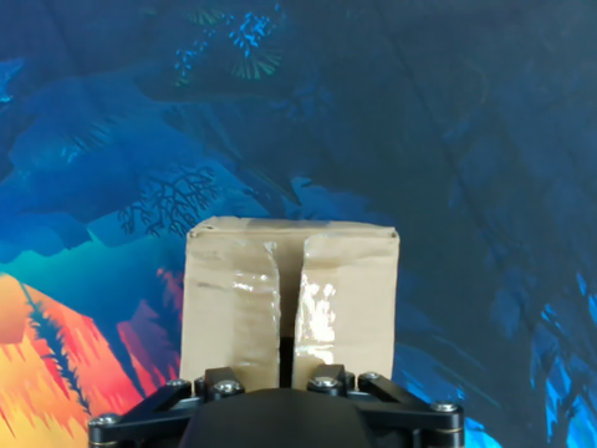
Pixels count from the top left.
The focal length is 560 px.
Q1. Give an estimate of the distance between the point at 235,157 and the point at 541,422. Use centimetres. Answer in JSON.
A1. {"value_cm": 31.6}

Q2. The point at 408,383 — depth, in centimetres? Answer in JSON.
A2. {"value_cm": 43.8}

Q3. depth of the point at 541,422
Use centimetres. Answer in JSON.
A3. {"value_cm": 44.8}

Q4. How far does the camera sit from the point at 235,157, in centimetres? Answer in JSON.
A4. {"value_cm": 42.4}

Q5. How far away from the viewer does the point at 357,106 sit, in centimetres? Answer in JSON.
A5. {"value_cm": 43.0}

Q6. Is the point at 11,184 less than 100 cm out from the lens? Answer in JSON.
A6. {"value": true}

